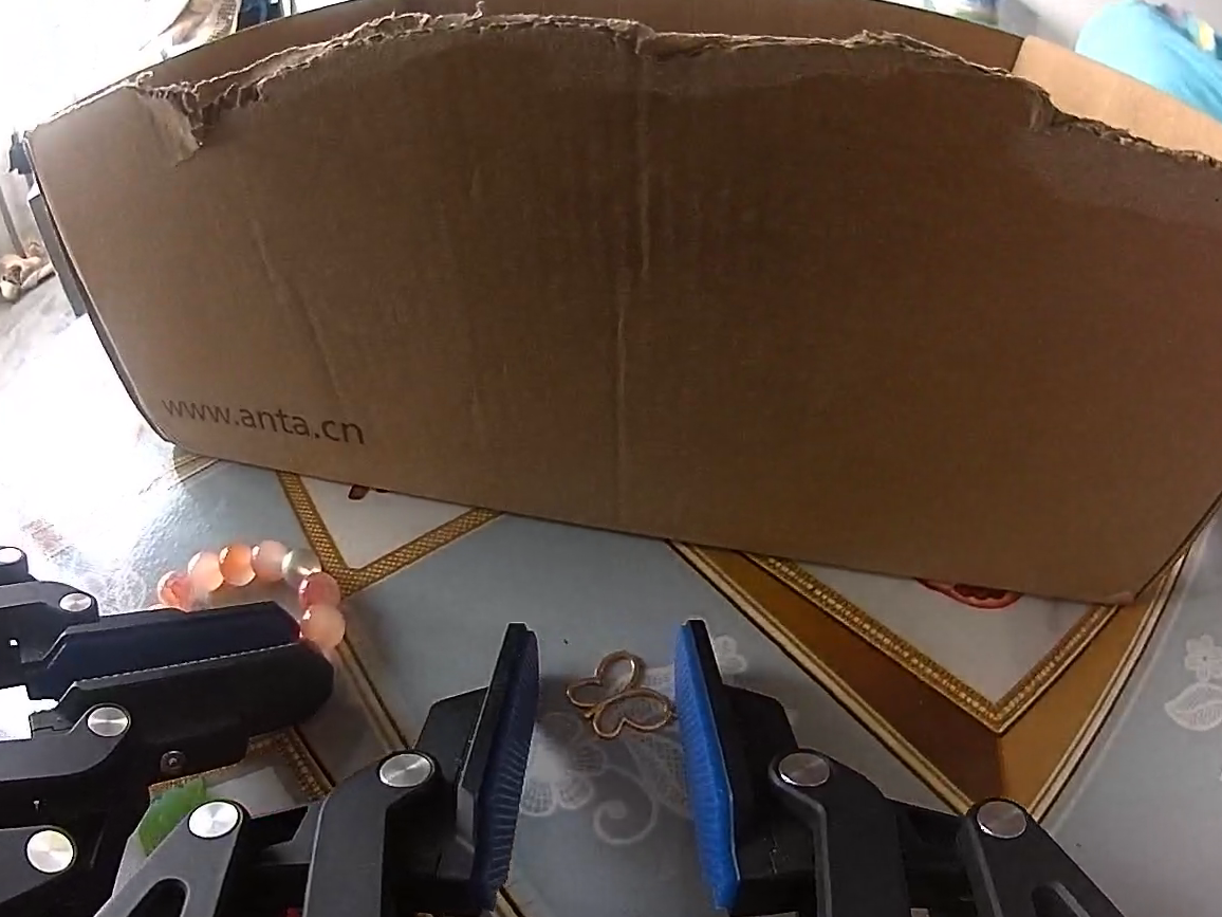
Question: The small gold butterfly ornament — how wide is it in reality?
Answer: 0.013 m

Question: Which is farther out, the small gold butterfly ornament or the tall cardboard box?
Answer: the small gold butterfly ornament

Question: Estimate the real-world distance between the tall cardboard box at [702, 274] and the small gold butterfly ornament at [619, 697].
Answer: 0.080 m

